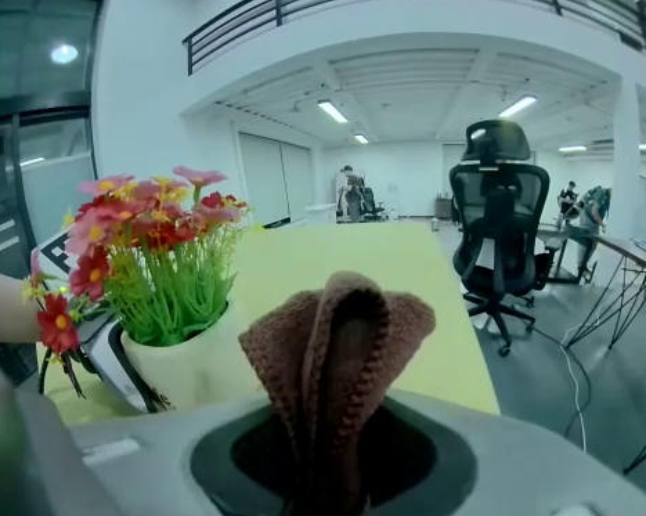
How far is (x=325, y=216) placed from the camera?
4976 millimetres

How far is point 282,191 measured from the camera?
519.1cm

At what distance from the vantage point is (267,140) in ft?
14.613

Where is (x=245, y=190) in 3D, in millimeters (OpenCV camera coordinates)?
(-1460, -1290, 3812)

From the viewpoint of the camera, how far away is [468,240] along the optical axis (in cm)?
107.6

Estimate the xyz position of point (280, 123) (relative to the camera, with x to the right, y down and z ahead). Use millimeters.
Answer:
(-1018, -3127, 4482)

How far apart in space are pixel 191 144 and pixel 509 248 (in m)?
3.772

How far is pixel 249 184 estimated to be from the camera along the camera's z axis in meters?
4.071

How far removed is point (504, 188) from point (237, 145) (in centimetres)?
401.8

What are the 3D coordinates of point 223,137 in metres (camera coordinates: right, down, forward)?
(-1.699, -2.066, 3.209)

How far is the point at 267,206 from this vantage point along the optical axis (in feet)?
15.360

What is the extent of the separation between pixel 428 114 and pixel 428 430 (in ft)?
17.918

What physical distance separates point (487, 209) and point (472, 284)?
42.7 cm

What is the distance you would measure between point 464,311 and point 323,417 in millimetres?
267

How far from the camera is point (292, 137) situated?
5.035m

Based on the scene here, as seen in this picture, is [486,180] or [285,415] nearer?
[285,415]

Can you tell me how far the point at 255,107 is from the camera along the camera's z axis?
334.3cm

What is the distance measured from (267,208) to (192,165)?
205.3 centimetres

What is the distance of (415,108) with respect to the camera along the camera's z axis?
365.2 centimetres
